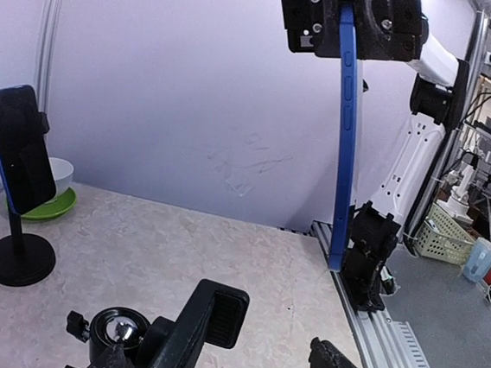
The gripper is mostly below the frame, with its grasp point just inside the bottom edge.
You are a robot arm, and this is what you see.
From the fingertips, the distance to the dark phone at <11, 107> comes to 0.338 m.
